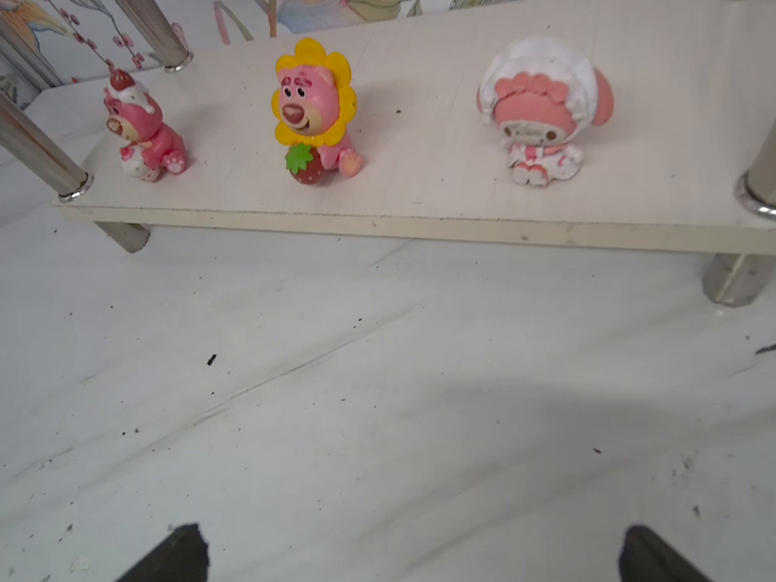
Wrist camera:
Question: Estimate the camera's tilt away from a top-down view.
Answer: 39 degrees

